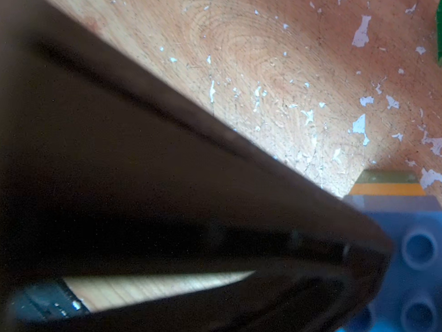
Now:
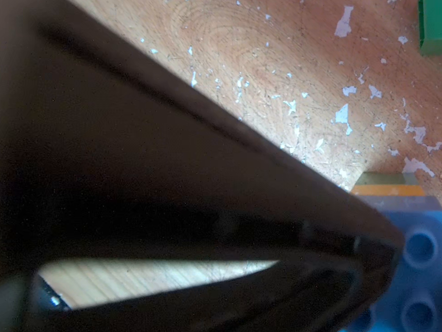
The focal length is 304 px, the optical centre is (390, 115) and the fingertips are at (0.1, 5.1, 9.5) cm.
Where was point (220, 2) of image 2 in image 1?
[238, 11]
